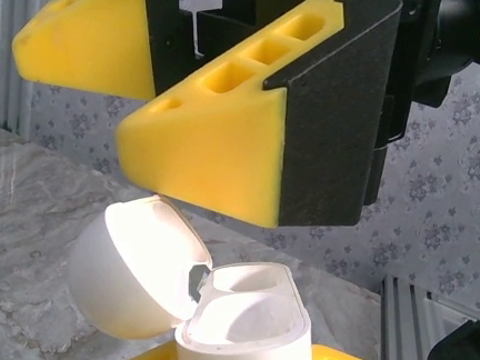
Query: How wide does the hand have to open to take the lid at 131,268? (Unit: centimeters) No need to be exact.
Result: 2cm
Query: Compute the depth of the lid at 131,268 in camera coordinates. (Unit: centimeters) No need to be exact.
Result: 6cm
